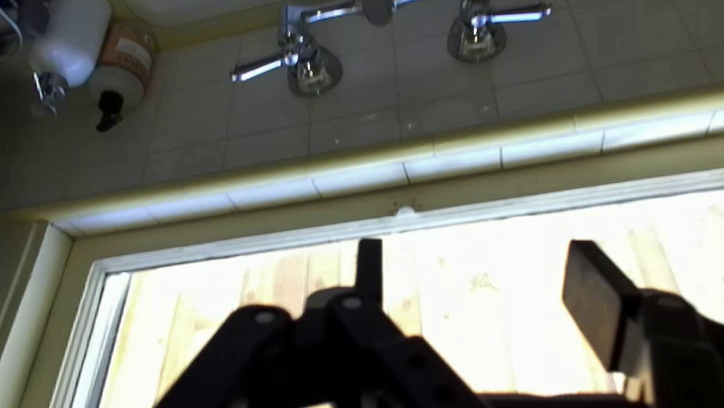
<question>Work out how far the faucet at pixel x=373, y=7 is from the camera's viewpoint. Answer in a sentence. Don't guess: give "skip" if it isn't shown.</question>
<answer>The picture puts the faucet at pixel x=373, y=7 at a depth of 0.640 m.</answer>
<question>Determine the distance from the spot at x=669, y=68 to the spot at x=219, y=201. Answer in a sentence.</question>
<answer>The direct distance between the spot at x=669, y=68 and the spot at x=219, y=201 works out to 0.518 m.</answer>
